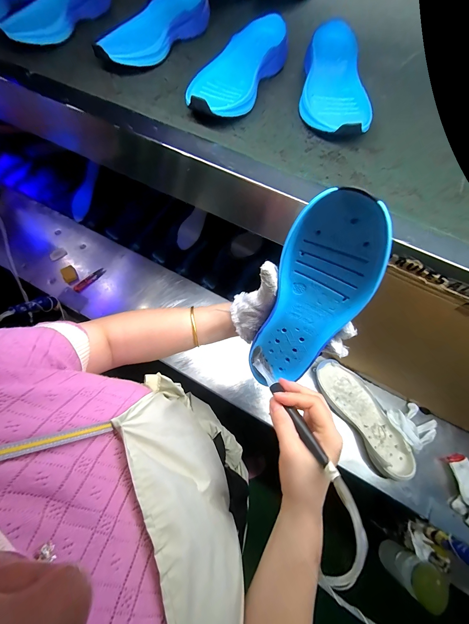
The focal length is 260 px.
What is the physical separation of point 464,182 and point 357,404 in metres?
0.48

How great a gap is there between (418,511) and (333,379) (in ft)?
1.03

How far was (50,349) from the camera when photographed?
25.0 centimetres

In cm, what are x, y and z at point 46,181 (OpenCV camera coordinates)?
(-68.4, -47.8, 93.1)

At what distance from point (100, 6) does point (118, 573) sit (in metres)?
0.86

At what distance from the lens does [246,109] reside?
0.38 metres

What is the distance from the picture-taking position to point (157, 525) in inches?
7.49

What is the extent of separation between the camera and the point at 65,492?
0.570 ft

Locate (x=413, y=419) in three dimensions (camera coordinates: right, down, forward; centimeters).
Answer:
(42.6, 25.7, 60.7)

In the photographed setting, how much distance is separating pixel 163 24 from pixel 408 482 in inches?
40.67

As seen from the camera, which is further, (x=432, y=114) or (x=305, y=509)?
(x=432, y=114)

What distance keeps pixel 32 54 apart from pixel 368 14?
2.160 ft

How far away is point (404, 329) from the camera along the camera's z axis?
1.948 ft

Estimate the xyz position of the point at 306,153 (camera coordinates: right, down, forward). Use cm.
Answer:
(10.2, -22.5, 36.1)

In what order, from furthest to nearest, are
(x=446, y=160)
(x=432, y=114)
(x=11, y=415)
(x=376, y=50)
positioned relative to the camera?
(x=376, y=50) > (x=432, y=114) > (x=446, y=160) > (x=11, y=415)

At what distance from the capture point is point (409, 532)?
0.59m

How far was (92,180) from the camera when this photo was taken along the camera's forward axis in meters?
0.86

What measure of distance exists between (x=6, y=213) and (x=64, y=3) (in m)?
0.63

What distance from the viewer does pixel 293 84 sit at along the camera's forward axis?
0.43m

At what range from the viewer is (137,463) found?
0.687 feet

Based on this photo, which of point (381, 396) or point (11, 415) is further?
point (381, 396)

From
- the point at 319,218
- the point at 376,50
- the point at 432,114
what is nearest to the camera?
the point at 319,218

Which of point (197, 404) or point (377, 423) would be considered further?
point (377, 423)
